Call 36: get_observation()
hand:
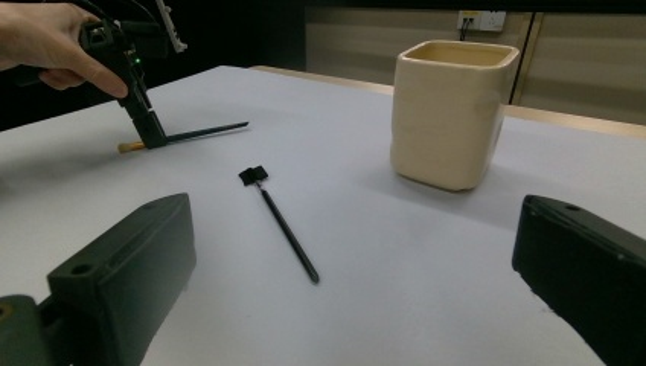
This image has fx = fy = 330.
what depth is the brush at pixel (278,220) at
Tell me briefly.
Roughly 0.270 meters.
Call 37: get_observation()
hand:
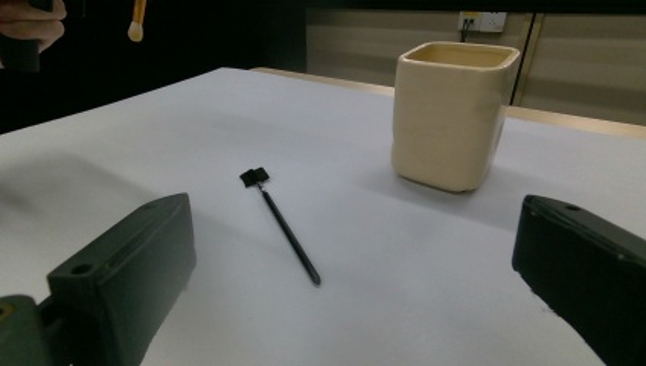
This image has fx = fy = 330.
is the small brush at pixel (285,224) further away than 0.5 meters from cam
no
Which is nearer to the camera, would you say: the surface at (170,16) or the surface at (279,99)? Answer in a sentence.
The surface at (279,99) is nearer the lens.
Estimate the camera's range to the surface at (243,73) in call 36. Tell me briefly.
Looks like 0.656 meters.
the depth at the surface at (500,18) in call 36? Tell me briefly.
Around 1.260 meters.
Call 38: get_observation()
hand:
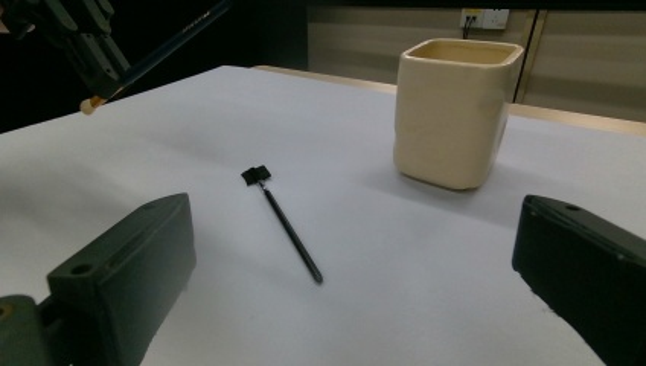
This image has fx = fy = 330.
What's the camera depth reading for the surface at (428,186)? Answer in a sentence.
It's about 0.300 meters away.
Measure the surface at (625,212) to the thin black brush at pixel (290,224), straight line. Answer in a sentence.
It comes to 0.262 meters.
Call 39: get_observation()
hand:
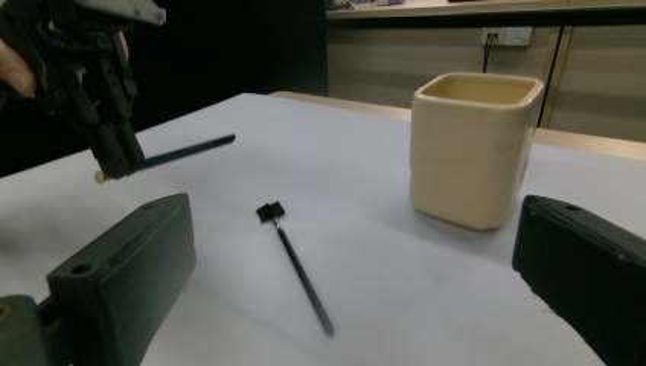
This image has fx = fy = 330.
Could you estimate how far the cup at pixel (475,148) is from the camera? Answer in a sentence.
The cup at pixel (475,148) sits about 0.237 meters away.
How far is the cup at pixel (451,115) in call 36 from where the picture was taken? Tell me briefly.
Somewhere near 0.252 meters.
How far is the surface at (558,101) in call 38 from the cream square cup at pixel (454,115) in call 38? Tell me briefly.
About 1.371 meters.
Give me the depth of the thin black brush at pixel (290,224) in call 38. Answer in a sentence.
The thin black brush at pixel (290,224) in call 38 sits about 0.262 meters away.
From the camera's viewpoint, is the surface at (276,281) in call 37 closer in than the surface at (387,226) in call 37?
yes
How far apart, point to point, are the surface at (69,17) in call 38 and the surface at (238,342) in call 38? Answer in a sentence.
It's about 0.238 meters.
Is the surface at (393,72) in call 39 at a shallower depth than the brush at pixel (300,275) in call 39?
no
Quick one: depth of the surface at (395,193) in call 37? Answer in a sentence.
The surface at (395,193) in call 37 sits about 0.300 meters away.
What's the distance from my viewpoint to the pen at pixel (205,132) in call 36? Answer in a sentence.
I'd estimate 0.416 meters.
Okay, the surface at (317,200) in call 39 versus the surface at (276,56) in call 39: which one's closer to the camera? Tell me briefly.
the surface at (317,200) in call 39
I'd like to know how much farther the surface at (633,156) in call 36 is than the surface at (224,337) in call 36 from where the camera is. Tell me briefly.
Roughly 0.140 meters.
